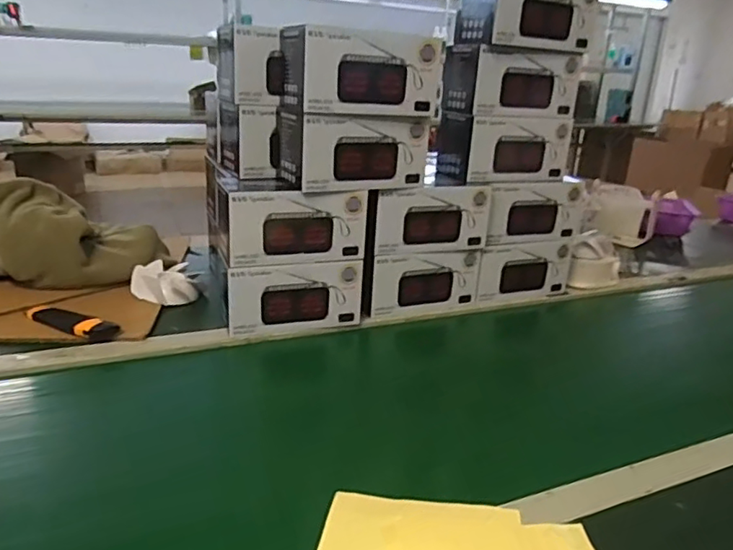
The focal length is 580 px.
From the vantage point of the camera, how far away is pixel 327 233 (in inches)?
32.34

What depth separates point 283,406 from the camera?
2.904ft

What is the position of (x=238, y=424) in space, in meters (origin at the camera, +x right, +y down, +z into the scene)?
(-0.191, 0.223, 0.862)

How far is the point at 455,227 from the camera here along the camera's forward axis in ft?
3.014

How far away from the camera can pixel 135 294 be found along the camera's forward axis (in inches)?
35.27

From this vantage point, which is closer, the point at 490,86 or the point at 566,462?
the point at 490,86

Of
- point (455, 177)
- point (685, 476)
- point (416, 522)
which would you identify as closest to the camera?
point (416, 522)

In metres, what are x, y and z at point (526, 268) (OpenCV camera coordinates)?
(0.282, -0.012, 1.019)

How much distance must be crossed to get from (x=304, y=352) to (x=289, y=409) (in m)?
0.093

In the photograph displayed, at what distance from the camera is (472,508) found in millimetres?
514

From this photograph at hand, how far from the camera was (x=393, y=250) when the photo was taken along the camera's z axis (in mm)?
885

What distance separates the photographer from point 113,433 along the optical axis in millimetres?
809

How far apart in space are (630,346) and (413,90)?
34.31 inches

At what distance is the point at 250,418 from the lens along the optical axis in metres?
0.866

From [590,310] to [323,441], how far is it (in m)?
0.605

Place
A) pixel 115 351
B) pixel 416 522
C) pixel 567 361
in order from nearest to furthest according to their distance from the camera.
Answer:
1. pixel 416 522
2. pixel 115 351
3. pixel 567 361

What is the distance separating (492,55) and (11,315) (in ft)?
2.625

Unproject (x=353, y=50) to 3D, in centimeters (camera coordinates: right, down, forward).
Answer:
(-1.6, -28.7, 74.0)

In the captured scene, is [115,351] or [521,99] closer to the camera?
[115,351]

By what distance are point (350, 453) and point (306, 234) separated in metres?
0.388

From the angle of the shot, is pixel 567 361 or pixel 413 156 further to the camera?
pixel 567 361

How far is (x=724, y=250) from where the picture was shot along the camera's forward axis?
5.930 feet

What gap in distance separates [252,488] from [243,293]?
30.9 cm
